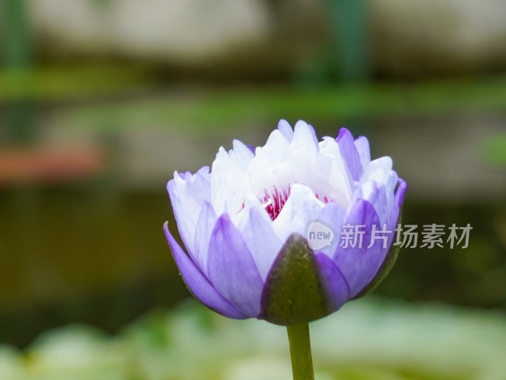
Prompt: Tell me if the purple water lily would slide into a 4 centimeters opening without touching the sides.
Response: No.

Prompt: How wide does the green sepal at pixel (x=294, y=287) measure?
Response: 2.2 centimeters.

Prompt: Looking at the pointed petal at pixel (x=233, y=268), how wide is it?
Response: 1.8 centimeters.

